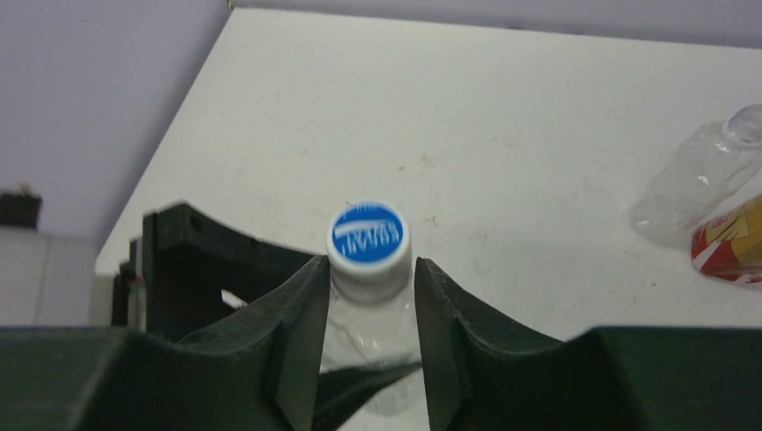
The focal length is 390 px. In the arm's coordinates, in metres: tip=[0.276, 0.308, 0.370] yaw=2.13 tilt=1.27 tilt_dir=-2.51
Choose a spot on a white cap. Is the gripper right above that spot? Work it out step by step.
White cap: pixel (368, 233)
Going straight down, the gripper lands at: (370, 262)
Gap right in the picture ≈ 0.005 m
Gap up in the picture ≈ 0.005 m
Picture right, in the arm's axes = (cos(yaw), sin(yaw)) = (cos(2.13), sin(2.13)) = (-0.531, 0.848)
Picture up, in the arm's axes = (-sin(yaw), cos(yaw)) = (-0.848, -0.531)
Move = gap right × picture right + gap up × picture up = 0.005 × (-0.531, 0.848) + 0.005 × (-0.848, -0.531) = (-0.007, 0.002) m
Goal = tip + move = (0.276, 0.308) + (-0.007, 0.002) = (0.269, 0.310) m
Length of the move = √((-0.007)² + 0.002²) = 0.007 m
Lined up (within 0.02 m)? 0.007 < 0.02, so yes
